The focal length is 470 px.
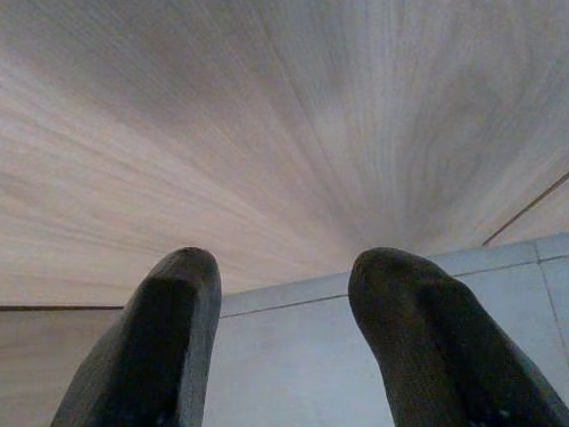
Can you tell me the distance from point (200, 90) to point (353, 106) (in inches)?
1.93

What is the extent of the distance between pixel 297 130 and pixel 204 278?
72mm

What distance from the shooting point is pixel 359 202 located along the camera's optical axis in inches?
10.12

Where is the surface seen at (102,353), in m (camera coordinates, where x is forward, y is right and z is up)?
(0.063, -0.026, -0.020)

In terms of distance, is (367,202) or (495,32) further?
(367,202)

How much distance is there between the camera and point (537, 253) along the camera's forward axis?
628 millimetres

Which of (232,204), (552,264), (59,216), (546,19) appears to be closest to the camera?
(546,19)

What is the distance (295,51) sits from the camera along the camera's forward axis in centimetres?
10.4

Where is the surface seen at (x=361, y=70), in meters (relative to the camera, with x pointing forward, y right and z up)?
(0.119, 0.019, 0.036)

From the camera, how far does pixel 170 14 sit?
8.4 centimetres

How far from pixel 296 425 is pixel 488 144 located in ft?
2.052

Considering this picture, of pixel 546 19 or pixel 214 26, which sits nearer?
pixel 214 26

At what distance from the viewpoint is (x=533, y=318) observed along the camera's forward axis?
0.616 metres

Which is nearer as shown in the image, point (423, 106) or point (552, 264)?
point (423, 106)

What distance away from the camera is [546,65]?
142 millimetres

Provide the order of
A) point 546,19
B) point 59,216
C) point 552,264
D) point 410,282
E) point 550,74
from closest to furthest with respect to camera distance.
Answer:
point 410,282, point 546,19, point 550,74, point 59,216, point 552,264

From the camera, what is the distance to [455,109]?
159mm

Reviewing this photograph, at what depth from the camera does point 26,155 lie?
122mm

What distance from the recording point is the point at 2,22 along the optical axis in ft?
0.252

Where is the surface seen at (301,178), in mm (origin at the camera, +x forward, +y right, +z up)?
(194, 7, 14)

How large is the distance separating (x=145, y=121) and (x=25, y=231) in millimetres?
100

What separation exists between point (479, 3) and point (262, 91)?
0.169 feet

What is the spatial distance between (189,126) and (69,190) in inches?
2.17
